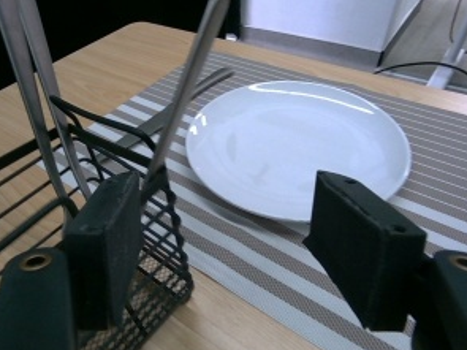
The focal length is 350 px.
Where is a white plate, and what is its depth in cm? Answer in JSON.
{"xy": [277, 130], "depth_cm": 35.4}
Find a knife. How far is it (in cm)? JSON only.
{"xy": [219, 73], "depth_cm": 44.8}
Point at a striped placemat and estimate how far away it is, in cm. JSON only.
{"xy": [464, 197], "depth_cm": 27.9}
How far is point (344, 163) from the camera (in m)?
0.31
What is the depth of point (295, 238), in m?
0.27
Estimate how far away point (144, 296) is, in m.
0.24
